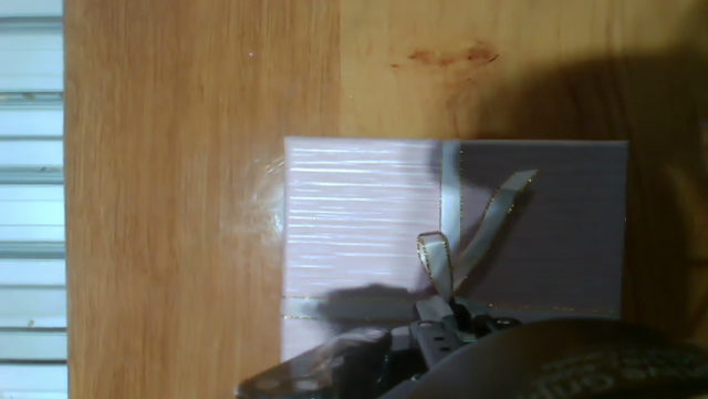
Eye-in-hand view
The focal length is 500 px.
Operator: Looking at this photo, is the spot at [555, 200] or the spot at [315, 32] farther from where the picture was taken?
Robot: the spot at [315, 32]
Operator: Give me the range from the camera to the spot at [105, 274]. Report lengths in centimetres.
Robot: 30.1 cm
Operator: Where along the depth axis is the spot at [124, 261], counting from the camera? Report lengths in centimetres.
Robot: 30.0 cm
